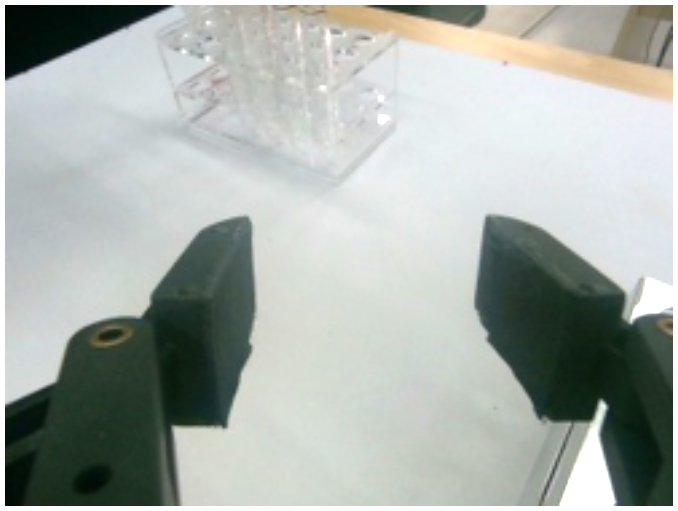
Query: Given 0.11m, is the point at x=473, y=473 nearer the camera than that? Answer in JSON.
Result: {"answer": false}
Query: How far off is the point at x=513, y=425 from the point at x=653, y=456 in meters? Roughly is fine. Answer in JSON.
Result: {"answer_m": 0.15}
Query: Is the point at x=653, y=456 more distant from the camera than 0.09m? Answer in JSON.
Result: {"answer": false}
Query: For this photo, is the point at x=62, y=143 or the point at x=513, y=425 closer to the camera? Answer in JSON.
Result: {"answer": "point at x=513, y=425"}
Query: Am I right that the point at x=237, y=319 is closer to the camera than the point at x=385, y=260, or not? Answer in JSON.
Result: {"answer": true}
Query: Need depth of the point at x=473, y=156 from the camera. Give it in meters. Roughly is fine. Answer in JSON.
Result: {"answer_m": 0.32}
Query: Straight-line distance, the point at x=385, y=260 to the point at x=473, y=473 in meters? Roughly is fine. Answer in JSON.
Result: {"answer_m": 0.12}
